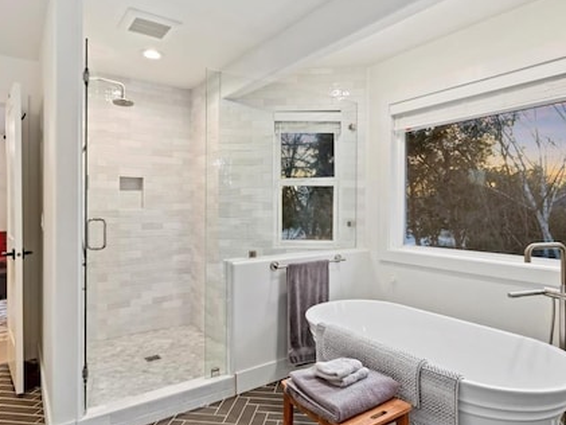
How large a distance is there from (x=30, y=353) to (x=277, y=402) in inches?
83.7

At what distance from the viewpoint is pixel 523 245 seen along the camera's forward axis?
259cm

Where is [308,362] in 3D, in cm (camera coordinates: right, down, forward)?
(20, 117, 302)

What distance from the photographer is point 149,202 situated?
157 inches

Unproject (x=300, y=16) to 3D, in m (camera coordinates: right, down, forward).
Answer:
(0.12, -1.30, 2.58)

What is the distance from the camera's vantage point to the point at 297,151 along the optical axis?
3.30 meters

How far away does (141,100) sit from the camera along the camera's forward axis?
3.95 meters

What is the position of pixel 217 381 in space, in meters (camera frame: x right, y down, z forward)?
(-0.46, 1.17, 2.69)

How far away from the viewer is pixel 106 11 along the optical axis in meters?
2.51

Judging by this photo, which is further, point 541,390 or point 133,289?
point 133,289

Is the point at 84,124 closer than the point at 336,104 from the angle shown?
Yes

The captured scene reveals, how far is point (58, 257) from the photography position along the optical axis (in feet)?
6.95

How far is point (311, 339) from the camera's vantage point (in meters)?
3.05

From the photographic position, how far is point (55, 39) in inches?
82.4

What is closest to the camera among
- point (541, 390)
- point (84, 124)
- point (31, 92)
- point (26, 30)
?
point (541, 390)

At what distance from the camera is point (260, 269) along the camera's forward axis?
116 inches

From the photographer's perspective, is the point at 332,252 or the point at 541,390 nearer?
the point at 541,390

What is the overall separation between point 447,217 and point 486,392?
66.8 inches

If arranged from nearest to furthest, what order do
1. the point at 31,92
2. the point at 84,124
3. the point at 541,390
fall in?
the point at 541,390, the point at 84,124, the point at 31,92

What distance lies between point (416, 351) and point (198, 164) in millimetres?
2765

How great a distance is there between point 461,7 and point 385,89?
0.97 metres

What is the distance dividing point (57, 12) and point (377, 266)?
2.89 metres

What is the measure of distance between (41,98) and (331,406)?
3303 mm
